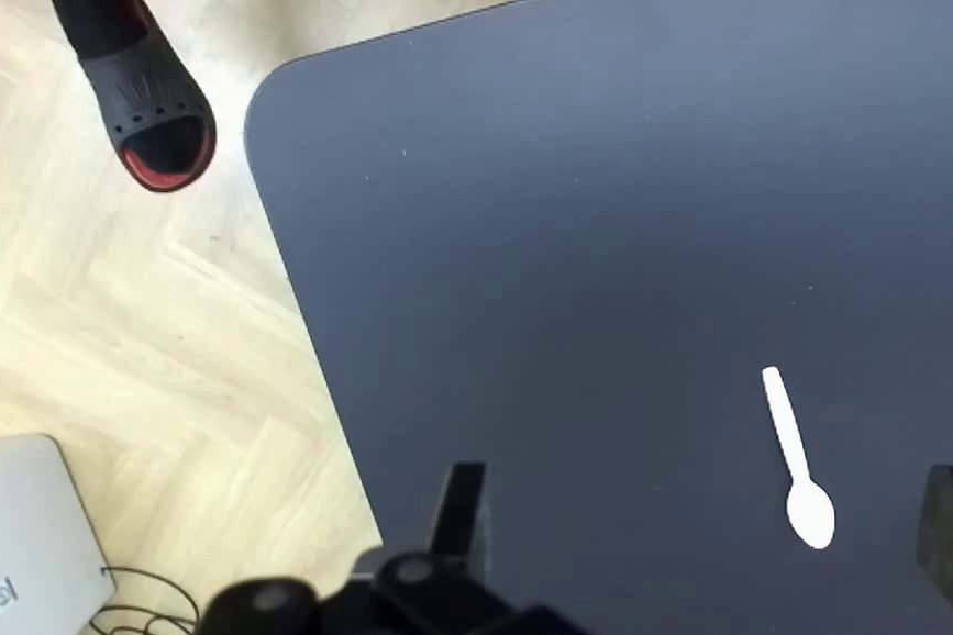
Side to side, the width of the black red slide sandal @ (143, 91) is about 4.2 inches.
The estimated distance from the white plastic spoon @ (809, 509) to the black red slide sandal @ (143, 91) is 30.3 inches.
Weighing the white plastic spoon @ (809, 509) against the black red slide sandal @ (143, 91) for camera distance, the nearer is the white plastic spoon.
